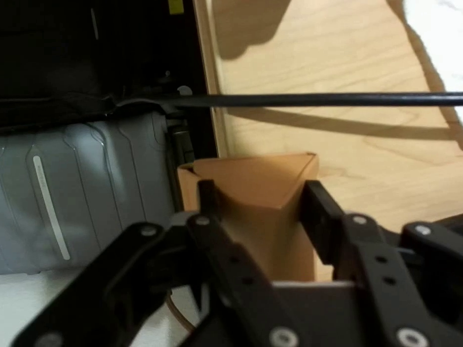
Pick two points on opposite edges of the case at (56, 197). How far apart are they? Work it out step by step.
Real size: about 32.5 cm
Edges: (49, 129), (64, 267)
Size in the image = sqrt((64 - 49)^2 + (267 - 129)^2) = 139 px
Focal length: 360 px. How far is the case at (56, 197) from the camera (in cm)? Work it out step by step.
Depth = focal length * real size / size in the image = 360 * 32.5 / 139 = 84.2 cm
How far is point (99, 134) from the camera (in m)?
0.755
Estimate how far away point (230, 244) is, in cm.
10.6
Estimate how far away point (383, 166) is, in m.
0.200
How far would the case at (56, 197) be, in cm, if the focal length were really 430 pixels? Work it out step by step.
Depth = focal length * real size / size in the image = 430 * 32.5 / 139 = 100.5 cm
